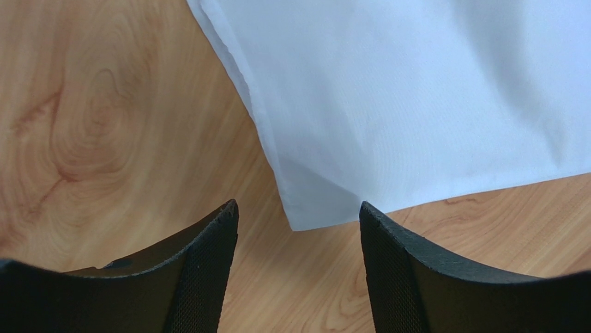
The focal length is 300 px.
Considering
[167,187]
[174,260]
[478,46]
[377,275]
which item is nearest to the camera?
[174,260]

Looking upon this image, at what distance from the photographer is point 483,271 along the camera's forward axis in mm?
68

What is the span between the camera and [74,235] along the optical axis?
166mm

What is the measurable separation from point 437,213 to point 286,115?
0.100 meters

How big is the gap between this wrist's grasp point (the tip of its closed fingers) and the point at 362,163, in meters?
0.040

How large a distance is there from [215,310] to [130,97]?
0.337 feet

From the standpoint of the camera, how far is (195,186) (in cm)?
15.7

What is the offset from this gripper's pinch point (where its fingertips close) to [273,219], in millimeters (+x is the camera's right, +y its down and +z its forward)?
(-14, 9, 16)

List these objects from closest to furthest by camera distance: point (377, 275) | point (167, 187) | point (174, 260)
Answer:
1. point (174, 260)
2. point (377, 275)
3. point (167, 187)

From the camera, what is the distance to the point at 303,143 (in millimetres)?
150

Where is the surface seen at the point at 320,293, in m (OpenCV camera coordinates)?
(0.013, 0.077, 0.185)

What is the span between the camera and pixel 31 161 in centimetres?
15.0

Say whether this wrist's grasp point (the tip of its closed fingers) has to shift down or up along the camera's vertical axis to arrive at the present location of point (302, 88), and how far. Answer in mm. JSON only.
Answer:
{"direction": "up", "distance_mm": 57}

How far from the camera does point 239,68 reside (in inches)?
5.35

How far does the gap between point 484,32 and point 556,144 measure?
0.069 m

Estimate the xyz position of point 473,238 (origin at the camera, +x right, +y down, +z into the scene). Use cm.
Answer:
(10.1, 4.0, 17.3)

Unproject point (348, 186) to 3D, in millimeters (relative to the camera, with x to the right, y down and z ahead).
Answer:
(26, 9, 159)

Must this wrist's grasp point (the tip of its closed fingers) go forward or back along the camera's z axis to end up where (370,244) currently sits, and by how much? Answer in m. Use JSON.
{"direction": "back", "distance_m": 0.025}

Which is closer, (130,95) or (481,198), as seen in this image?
(130,95)

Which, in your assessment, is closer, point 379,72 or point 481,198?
point 379,72

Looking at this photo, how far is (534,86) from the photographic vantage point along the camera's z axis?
14.2 centimetres

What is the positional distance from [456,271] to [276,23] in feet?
0.380

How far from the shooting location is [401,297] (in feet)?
0.282

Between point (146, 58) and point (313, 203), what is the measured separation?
106 millimetres

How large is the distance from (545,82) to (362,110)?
88mm

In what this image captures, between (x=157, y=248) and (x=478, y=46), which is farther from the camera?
(x=478, y=46)

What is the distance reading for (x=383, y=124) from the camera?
0.147 metres
